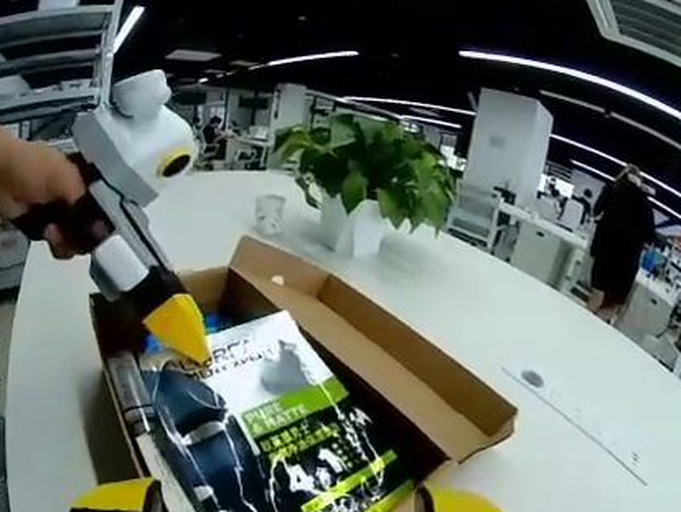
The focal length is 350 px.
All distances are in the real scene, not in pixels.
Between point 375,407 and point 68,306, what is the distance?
431 millimetres

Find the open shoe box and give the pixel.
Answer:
(388, 354)

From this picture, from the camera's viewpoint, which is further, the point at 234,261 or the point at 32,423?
the point at 234,261

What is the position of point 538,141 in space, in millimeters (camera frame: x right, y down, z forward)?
(3215, -1971, 4792)

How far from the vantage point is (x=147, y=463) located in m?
0.15

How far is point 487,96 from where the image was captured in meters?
4.96

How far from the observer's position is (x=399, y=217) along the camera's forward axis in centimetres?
68.3

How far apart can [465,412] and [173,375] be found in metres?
0.28

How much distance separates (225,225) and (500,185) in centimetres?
519.7

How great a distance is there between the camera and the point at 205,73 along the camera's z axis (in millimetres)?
5660

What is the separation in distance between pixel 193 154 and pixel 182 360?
142 mm

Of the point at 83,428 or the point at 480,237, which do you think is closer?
the point at 83,428

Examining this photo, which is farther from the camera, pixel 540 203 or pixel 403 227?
pixel 540 203

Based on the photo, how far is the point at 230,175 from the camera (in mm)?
1560

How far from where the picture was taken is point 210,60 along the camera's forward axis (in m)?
5.32

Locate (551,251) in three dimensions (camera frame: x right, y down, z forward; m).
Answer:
(1.871, -0.124, 2.690)

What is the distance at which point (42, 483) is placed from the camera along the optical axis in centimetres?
14.6

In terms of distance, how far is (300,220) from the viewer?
954 millimetres
